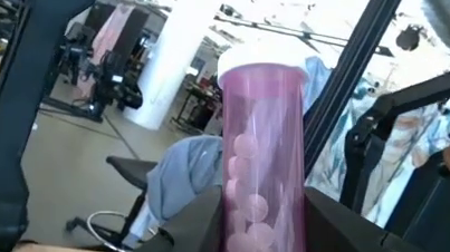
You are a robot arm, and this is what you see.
**Before grasping the pink medicine bottle seen at <262, 171>, what lateral and vertical alignment move is needed, in inches?**
left 0.1 in, up 0.6 in

